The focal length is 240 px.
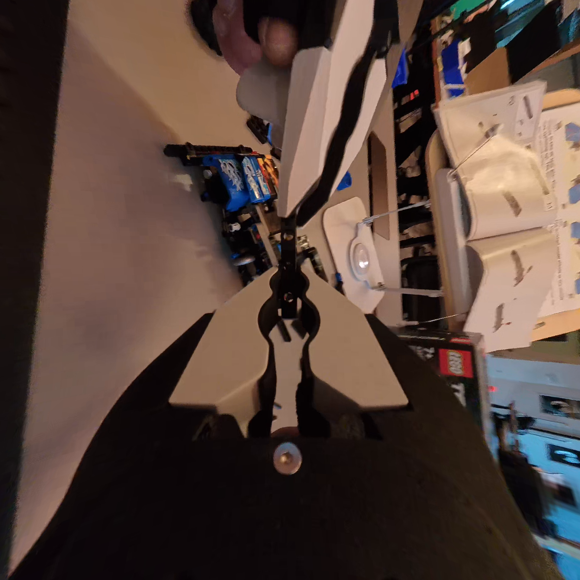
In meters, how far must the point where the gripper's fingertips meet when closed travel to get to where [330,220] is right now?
0.290

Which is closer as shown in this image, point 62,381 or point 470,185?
point 62,381

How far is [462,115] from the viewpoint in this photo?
316mm

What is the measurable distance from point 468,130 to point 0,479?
53.1cm

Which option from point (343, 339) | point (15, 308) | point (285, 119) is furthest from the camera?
point (15, 308)

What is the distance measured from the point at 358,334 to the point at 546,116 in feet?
1.533

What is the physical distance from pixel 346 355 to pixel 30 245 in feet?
0.644

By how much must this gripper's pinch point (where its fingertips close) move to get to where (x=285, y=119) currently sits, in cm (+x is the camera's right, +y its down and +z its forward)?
(-0.2, -6.1, -4.4)

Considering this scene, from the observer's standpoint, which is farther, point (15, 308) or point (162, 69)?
point (162, 69)

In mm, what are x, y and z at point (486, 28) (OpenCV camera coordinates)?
(1502, -2003, 1862)

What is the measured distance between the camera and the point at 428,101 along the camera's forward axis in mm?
1847

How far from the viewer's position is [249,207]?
23.2 cm

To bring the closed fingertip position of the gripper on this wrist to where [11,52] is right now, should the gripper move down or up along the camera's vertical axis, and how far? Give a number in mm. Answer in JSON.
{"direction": "up", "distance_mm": 125}

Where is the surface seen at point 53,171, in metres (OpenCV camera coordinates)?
(-0.163, -0.081, 0.167)

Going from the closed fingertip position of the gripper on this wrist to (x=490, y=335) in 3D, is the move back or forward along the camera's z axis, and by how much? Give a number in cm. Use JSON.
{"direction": "forward", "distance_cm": 20.0}

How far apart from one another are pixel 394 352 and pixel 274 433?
270 millimetres

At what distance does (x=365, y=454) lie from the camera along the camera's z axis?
50 mm

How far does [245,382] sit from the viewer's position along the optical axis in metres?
0.068

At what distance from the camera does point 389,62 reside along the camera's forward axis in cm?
14.0

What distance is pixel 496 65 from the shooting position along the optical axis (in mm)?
1527

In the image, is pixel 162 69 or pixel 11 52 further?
pixel 162 69

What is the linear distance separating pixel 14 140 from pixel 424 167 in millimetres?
2124

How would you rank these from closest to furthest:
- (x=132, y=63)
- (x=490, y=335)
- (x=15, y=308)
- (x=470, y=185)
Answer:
(x=15, y=308) → (x=132, y=63) → (x=470, y=185) → (x=490, y=335)

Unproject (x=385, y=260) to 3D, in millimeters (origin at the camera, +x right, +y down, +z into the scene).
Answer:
(229, -71, 586)

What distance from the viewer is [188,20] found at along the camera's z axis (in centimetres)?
24.8

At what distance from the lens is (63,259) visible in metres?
0.168

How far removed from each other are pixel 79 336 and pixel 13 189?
0.097 meters
